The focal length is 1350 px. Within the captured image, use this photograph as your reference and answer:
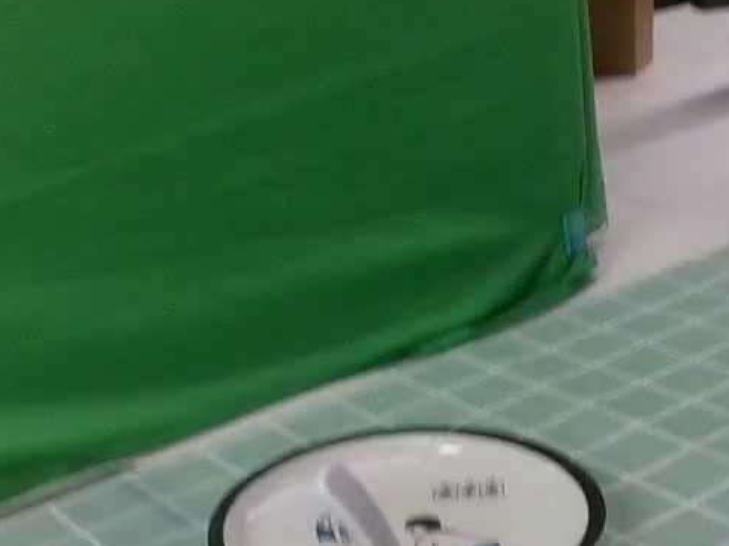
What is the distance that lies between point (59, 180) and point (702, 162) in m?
0.713

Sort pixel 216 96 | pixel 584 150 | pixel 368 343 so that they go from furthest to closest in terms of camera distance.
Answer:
pixel 584 150 > pixel 368 343 > pixel 216 96

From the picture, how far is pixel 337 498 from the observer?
1.408 ft

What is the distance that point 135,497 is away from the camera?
0.728 m

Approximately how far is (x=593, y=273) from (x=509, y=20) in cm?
21.1

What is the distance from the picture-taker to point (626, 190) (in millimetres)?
1181

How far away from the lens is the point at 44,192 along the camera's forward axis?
714mm

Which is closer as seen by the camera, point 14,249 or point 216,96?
point 14,249

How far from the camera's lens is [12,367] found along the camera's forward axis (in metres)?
0.724

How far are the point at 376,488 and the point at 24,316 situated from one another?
0.207m

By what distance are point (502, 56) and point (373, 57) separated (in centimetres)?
10.2

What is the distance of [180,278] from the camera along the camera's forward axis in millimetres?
774

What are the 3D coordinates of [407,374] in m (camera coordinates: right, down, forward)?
(0.028, 0.065, 0.854)

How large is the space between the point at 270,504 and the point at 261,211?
0.192 meters

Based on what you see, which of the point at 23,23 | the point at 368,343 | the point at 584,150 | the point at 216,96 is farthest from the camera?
the point at 584,150

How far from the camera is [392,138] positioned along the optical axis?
84.4 centimetres

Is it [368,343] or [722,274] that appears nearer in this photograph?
[368,343]

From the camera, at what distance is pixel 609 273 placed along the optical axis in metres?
0.993

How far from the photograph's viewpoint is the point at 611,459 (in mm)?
722

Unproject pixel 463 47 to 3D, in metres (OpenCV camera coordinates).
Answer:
(0.062, -0.141, 0.860)

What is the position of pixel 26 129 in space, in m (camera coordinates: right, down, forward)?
(-0.171, -0.072, 0.701)

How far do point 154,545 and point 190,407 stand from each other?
0.129 m
